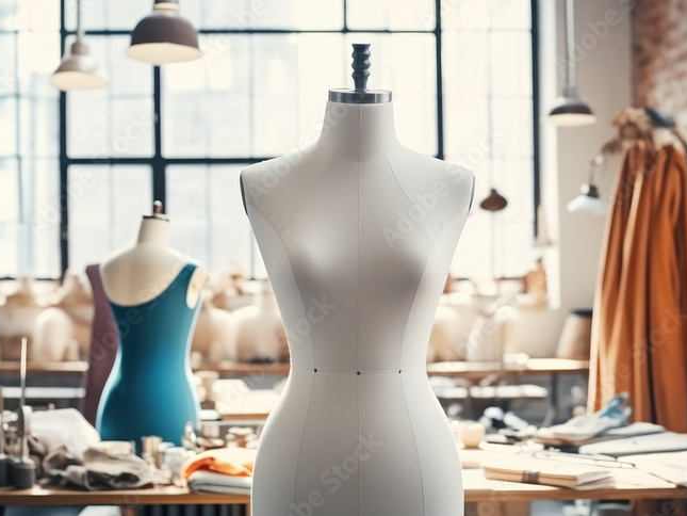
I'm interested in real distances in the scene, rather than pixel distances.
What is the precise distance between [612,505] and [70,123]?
416cm

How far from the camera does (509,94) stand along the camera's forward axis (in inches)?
231

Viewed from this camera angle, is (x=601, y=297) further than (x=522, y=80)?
No

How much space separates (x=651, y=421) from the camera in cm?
337

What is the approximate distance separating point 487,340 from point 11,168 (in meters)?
3.34

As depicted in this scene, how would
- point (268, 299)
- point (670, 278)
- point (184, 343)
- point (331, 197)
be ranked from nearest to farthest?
1. point (331, 197)
2. point (184, 343)
3. point (670, 278)
4. point (268, 299)

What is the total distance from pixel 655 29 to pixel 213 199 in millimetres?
3020

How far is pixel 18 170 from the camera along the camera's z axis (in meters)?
5.83

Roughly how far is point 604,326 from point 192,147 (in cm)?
329

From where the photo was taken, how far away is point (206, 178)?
5.82 meters

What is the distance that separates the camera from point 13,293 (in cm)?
540

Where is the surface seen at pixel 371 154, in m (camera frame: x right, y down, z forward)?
(0.05, -0.19, 1.62)

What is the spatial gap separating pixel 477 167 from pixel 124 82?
8.02 ft

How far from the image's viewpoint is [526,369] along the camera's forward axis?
493 cm

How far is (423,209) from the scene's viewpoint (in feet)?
5.23

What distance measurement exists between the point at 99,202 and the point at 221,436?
11.2ft

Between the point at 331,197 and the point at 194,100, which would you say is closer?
the point at 331,197

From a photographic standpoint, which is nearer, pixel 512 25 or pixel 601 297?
pixel 601 297

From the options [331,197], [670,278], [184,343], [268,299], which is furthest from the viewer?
[268,299]

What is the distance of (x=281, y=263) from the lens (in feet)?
5.20

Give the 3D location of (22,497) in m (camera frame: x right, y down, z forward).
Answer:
(-0.79, 0.59, 2.17)

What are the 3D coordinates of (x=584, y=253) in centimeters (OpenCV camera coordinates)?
(155, -3, 552)

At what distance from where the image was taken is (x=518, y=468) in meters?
2.14
